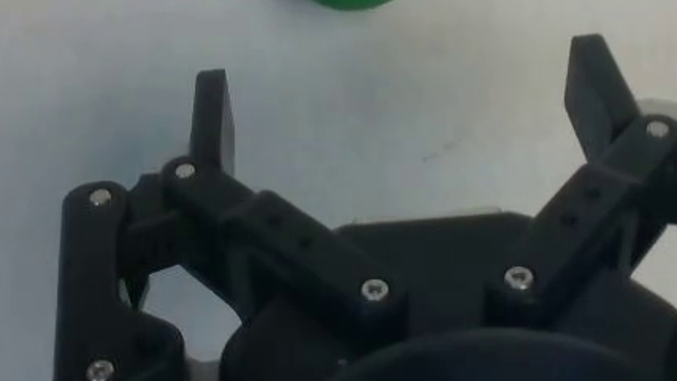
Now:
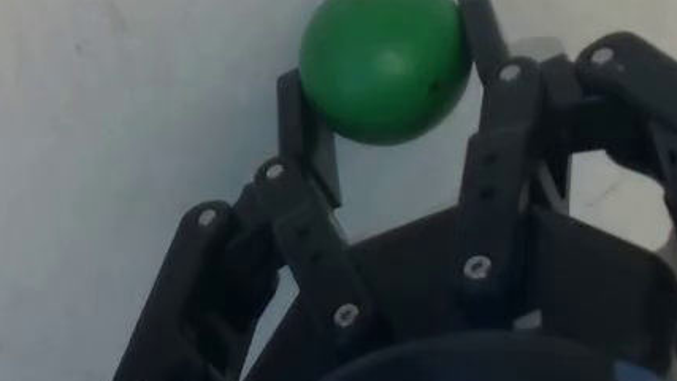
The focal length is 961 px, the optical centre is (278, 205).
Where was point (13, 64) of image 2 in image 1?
out of view
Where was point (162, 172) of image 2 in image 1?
out of view
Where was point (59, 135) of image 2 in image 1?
out of view
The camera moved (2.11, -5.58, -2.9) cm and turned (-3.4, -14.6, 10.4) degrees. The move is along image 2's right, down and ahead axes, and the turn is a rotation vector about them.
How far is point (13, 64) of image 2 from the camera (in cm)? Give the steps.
In image 1: out of view, so can't triangulate
Depth ≈ 32.0 cm
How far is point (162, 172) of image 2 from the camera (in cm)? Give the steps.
In image 1: out of view, so can't triangulate
Depth ≈ 34.9 cm
